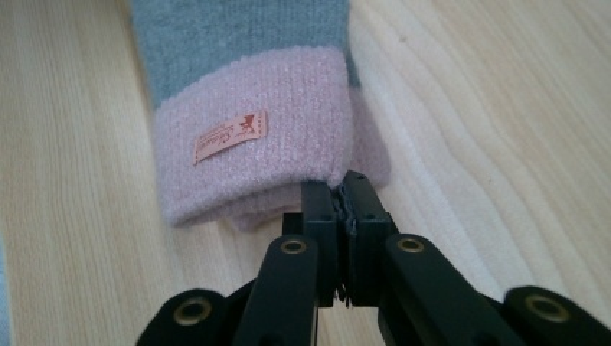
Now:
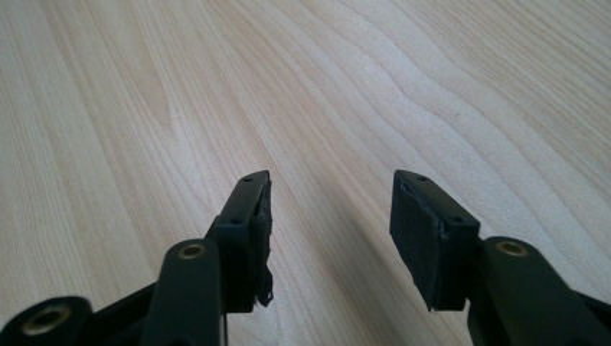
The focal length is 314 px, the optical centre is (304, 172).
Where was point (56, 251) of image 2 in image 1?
[82, 214]
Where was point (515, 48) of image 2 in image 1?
[551, 134]
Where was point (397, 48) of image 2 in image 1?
[451, 105]
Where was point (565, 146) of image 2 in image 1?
[575, 232]
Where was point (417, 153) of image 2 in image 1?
[449, 206]
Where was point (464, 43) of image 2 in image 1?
[510, 118]
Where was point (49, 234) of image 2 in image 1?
[77, 194]
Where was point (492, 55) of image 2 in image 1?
[531, 135]
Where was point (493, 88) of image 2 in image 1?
[526, 165]
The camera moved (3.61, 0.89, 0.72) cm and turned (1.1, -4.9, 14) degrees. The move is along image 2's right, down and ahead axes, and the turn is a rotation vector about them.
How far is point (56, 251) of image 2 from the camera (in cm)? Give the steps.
Match in image 1: (82, 214)
Lens distortion: small
Corrected for the turn = (82, 214) rotated by (-1.1, 4.9, -14) degrees = (135, 265)
Disparity in x = 135 - 56 = 79 px
Pixels from centre = 135 - 304 = -169 px
Depth = (focal length · move right - pixels from centre · move ahead) / disparity = (314 · 3.61 - (-169) · 0.72) / 79 = (1133.54 - (-121.68)) / 79 = 1255.22 / 79 = 15.9 cm
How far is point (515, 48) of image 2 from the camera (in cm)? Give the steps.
Match in image 1: (551, 134)
Lens distortion: small
Corrected for the turn = (551, 134) rotated by (-1.1, 4.9, -14) degrees = (579, 71)
Disparity in x = 579 - 515 = 64 px
Pixels from centre = 579 - 304 = 275 px
Depth = (focal length · move right - pixels from centre · move ahead) / disparity = (314 · 3.61 - 275 · 0.72) / 64 = (1133.54 - 198) / 64 = 935.54 / 64 = 14.6 cm
